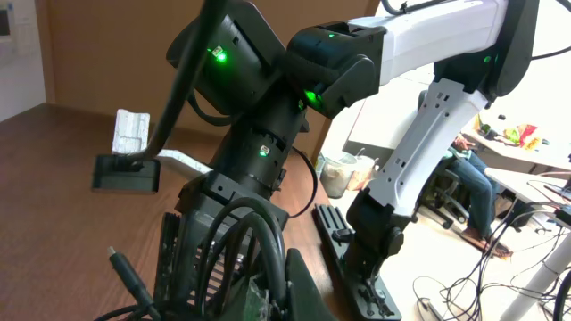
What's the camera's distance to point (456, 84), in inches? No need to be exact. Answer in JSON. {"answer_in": 15}
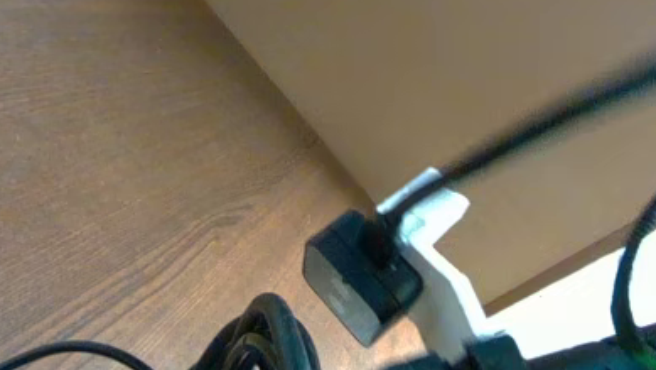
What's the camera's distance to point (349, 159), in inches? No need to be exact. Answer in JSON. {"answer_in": 37}
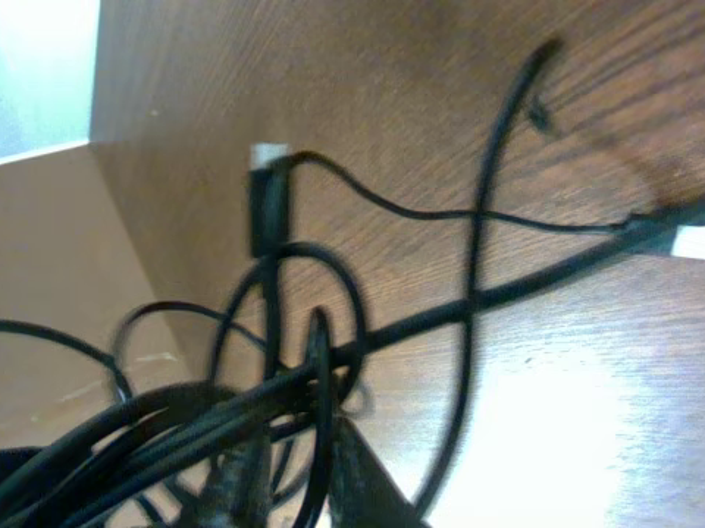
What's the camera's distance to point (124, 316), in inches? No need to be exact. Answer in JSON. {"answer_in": 31}
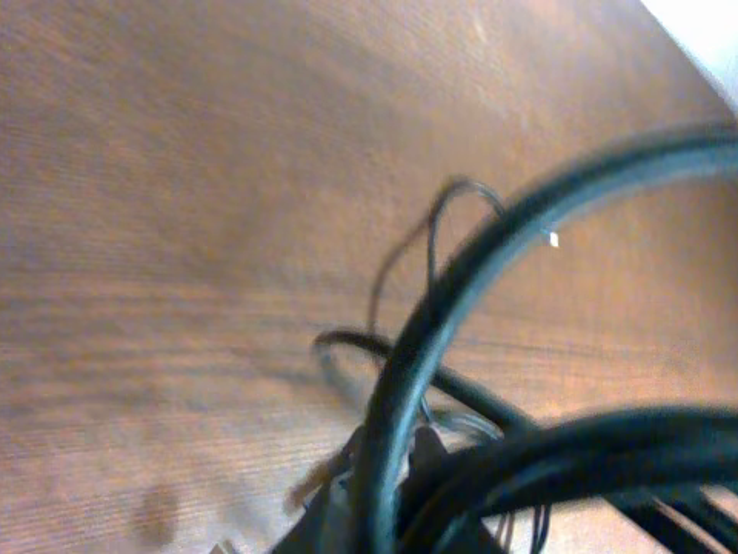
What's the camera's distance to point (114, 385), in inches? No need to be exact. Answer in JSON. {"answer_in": 6}
